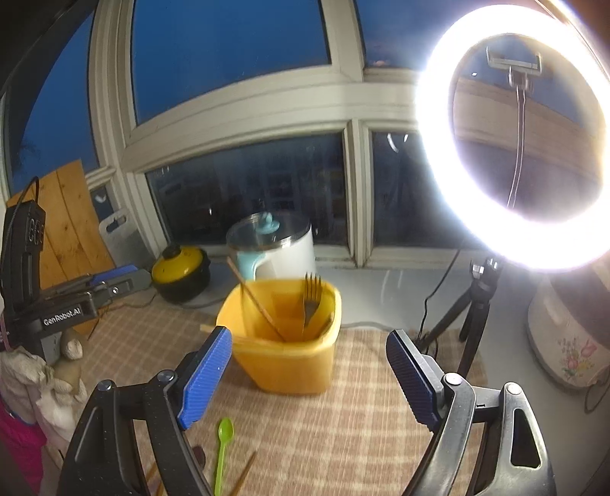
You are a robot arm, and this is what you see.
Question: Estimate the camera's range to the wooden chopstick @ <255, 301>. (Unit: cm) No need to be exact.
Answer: roughly 31 centimetres

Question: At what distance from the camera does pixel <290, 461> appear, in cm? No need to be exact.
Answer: roughly 22 centimetres

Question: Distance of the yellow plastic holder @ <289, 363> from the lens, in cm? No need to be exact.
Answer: roughly 24 centimetres

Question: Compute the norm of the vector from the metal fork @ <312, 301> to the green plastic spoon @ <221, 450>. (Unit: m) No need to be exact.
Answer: roughly 0.25 metres

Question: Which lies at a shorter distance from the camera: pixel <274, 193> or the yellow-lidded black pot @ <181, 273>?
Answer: the yellow-lidded black pot @ <181, 273>

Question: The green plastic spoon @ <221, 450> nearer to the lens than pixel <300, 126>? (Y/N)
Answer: Y

